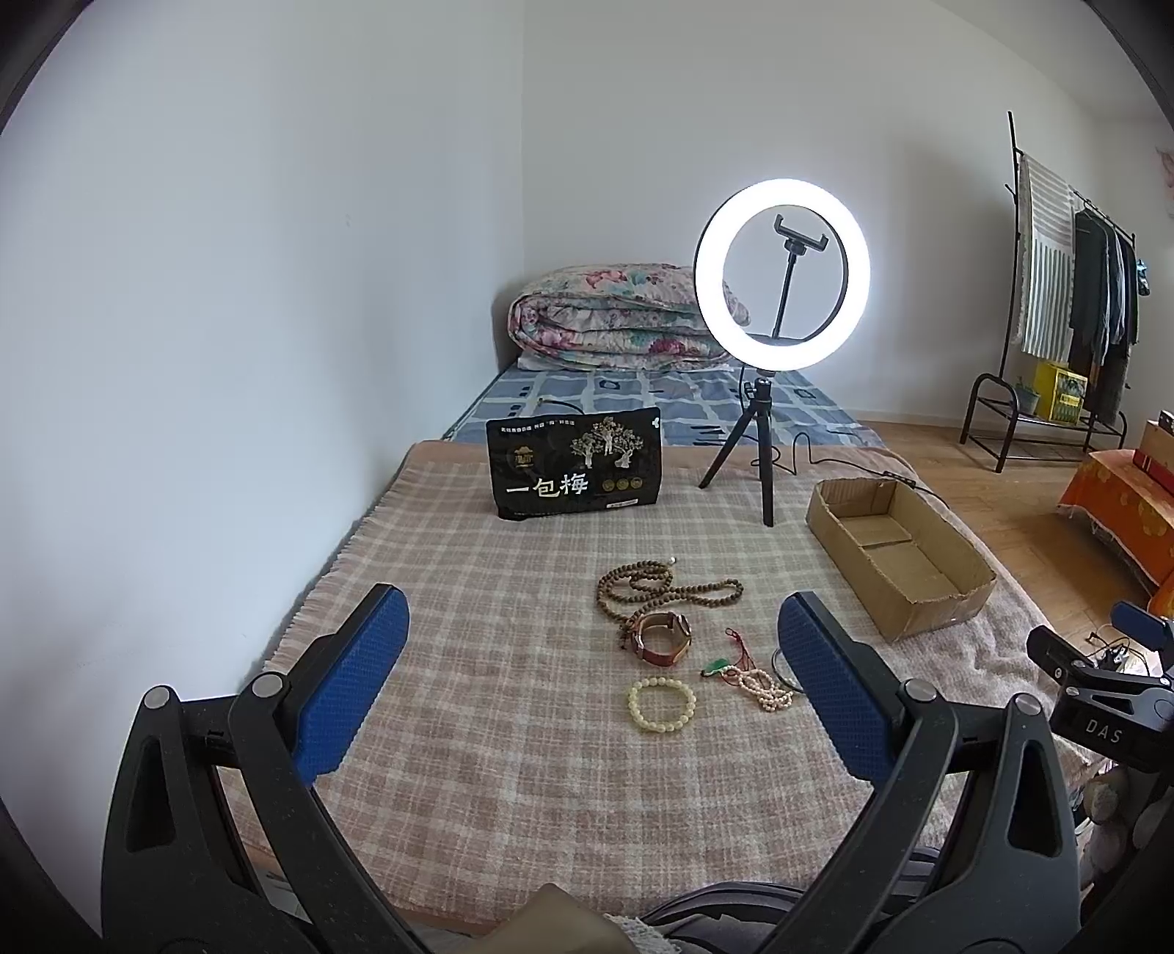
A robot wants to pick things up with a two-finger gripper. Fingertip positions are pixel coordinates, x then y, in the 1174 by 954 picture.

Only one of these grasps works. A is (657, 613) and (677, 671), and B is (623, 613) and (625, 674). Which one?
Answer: A

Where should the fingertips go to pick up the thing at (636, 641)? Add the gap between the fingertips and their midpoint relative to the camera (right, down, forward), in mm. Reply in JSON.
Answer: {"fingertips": [[616, 637], [700, 647]], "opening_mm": 83, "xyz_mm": [69, 176, 415]}

